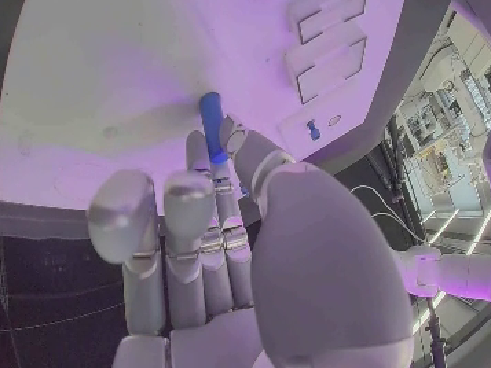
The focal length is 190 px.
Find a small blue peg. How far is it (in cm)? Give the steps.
Location: (211, 124)
Endpoints: (208, 94), (218, 163)
Apparent span = sqrt((218 - 208)^2 + (163 - 94)^2) = 70 px
True span: about 4.6 cm
Distance from the camera = focal length * true span / apparent span = 190 * 4.6 / 70 = 12.5 cm
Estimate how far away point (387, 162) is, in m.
0.715
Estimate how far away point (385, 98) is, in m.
0.290
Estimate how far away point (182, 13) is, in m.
0.077
